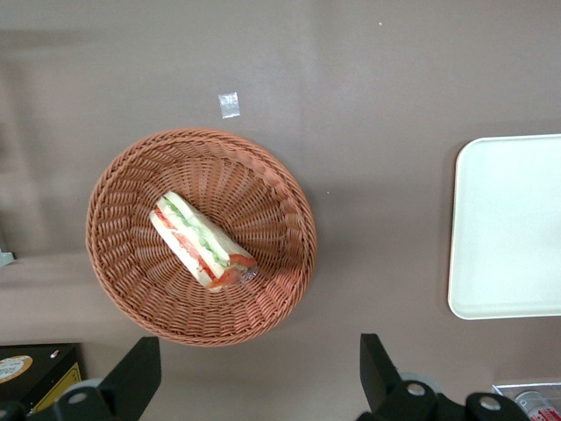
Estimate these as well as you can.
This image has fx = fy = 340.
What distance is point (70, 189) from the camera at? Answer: Relative to the camera, point (70, 189) sits at a depth of 48.1 centimetres.
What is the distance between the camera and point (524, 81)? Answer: The camera sees point (524, 81) at a depth of 43.8 centimetres.
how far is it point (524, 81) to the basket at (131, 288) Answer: Taking depth into account, point (524, 81) and the basket at (131, 288) are 59.4 centimetres apart.
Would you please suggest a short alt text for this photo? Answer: Wrapped sandwich in a woven basket
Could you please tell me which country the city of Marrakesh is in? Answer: Morocco
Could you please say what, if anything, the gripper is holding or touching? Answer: Nothing
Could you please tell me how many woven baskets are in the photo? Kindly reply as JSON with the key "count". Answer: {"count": 1}
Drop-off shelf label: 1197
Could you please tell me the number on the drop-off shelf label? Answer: The drop-off shelf label is 1197.
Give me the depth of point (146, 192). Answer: The distance from the camera to point (146, 192) comes out to 46.5 centimetres.
